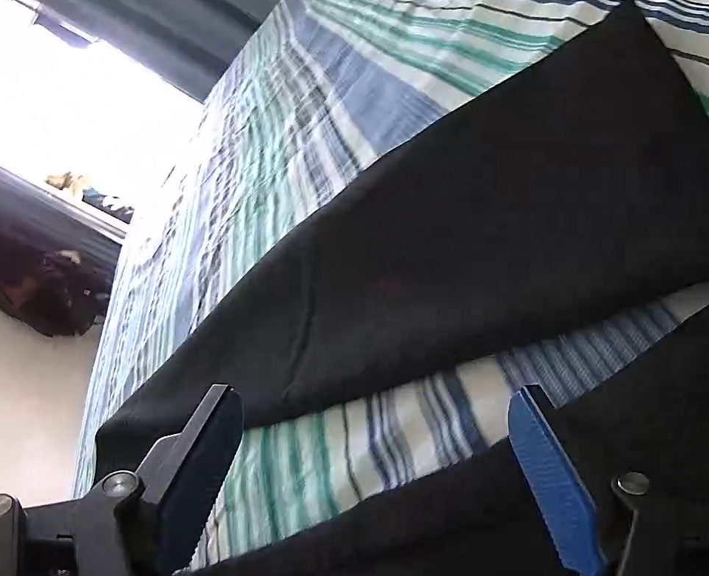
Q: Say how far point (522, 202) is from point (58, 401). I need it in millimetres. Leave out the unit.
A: 2681
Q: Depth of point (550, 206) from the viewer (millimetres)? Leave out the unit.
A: 144
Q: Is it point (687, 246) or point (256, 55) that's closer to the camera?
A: point (687, 246)
